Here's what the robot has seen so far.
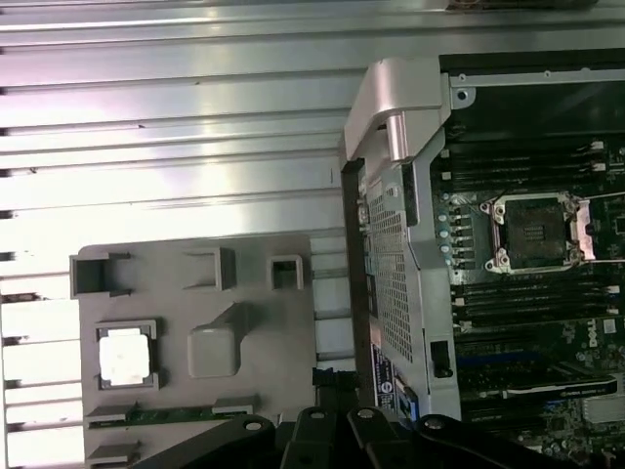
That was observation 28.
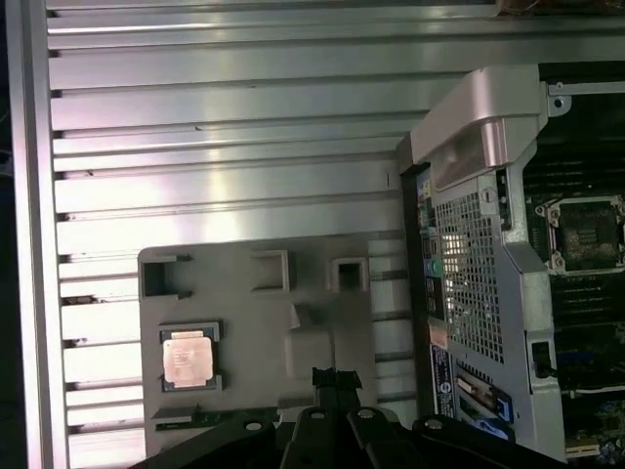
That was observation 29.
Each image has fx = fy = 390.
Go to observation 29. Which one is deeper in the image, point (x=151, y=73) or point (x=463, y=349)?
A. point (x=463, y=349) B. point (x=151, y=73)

B

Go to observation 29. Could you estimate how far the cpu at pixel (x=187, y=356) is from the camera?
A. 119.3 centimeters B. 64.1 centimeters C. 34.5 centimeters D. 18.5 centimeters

C

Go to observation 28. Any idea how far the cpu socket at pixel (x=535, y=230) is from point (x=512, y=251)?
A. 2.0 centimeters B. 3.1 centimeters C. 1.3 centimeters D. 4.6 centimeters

B

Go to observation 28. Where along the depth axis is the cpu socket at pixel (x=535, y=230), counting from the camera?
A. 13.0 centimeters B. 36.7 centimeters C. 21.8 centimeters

B

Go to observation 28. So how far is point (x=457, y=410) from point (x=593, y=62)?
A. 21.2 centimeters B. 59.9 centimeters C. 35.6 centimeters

A

